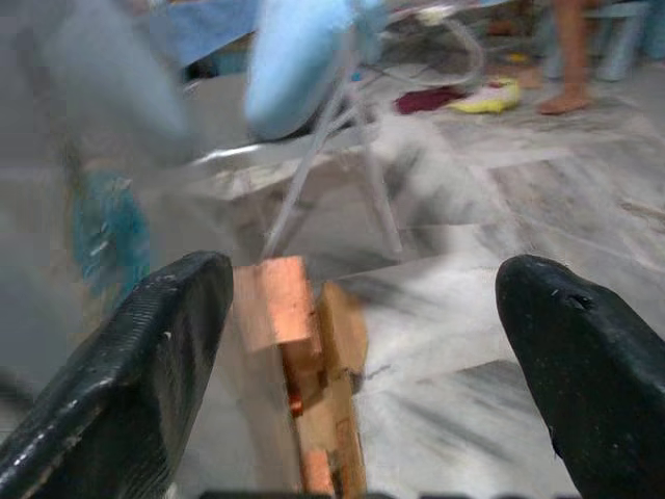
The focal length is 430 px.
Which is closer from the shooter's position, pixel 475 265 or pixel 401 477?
pixel 401 477

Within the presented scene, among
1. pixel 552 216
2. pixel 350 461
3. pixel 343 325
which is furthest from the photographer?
pixel 552 216

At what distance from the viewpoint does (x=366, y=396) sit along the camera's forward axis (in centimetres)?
87.5

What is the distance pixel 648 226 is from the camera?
115.1cm

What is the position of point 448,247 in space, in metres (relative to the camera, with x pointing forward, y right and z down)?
(1.141, 0.303, -0.004)

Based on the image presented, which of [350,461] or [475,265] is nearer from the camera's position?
[350,461]

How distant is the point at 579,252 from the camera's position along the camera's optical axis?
109.9 cm

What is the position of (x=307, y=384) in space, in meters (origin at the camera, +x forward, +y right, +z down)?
(0.865, -0.060, 0.276)

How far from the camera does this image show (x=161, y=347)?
0.211ft

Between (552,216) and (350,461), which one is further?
(552,216)

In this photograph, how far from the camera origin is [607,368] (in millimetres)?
63

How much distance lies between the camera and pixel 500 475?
762 millimetres

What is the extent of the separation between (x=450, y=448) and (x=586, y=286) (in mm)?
830

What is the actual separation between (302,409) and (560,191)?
99.3cm

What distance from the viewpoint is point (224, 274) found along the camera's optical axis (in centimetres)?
9.9

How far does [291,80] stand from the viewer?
27.33 inches

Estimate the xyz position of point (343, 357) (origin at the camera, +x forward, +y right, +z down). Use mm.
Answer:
(855, 14, 218)

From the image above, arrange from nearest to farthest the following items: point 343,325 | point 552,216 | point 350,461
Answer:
point 350,461
point 343,325
point 552,216

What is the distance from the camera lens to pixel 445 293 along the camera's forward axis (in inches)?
40.75

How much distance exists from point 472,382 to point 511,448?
141 millimetres

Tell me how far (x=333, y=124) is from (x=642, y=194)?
1015mm

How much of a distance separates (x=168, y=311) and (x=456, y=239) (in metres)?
1.151

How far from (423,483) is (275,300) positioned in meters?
0.429
